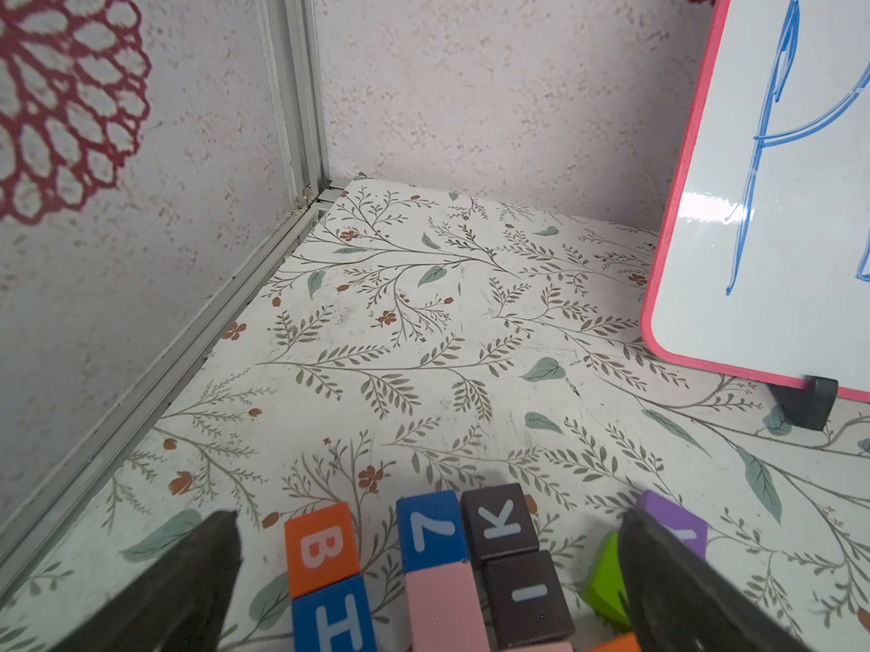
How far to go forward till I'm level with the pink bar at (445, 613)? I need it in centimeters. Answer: It's 2.9cm.
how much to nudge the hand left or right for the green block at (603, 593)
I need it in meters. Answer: That's 0.070m right.
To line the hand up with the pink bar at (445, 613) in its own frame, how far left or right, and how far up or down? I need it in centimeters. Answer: Move 0.2cm right and 8.9cm down.
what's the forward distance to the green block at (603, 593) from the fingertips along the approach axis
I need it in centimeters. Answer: About 3.7cm.
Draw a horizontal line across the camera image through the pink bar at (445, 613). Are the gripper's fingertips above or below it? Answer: In the camera image, the gripper's fingertips are above the pink bar at (445, 613).
